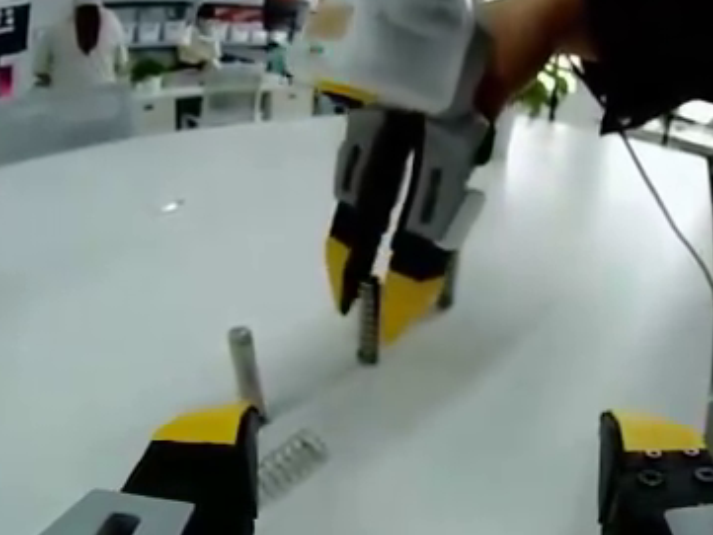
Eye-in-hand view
how far the spot at pixel column 390, row 389 from the spot at pixel column 170, row 378
Measure in millimetres.
=> Approximately 137 mm.
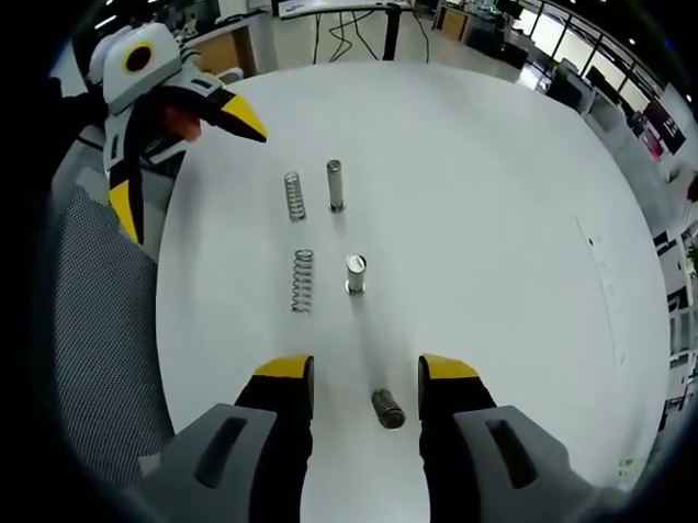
how far the spot at pixel column 175, row 167 from the spot at pixel column 349, row 154
Measure in millimetres.
=> Approximately 266 mm.
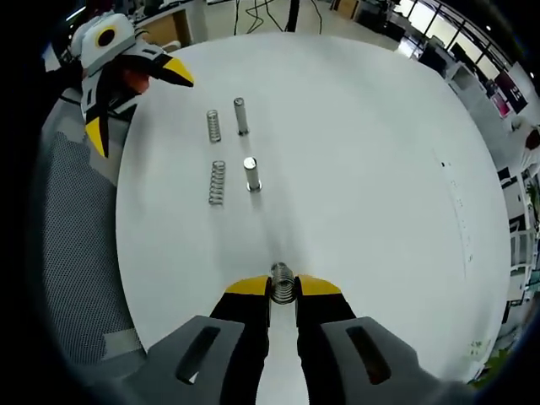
how far the spot at pixel column 336, row 110 from the spot at pixel column 361, row 148
Measure in millimetres.
=> Approximately 77 mm.
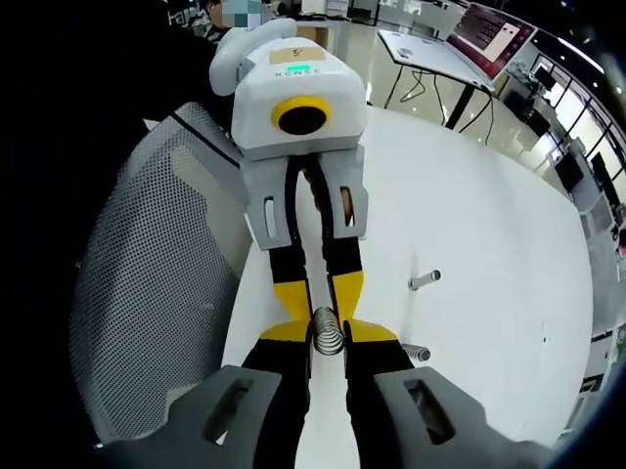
how far the spot at pixel column 451, row 285 from the spot at pixel column 423, row 124
Measure in millimetres.
=> Approximately 365 mm.
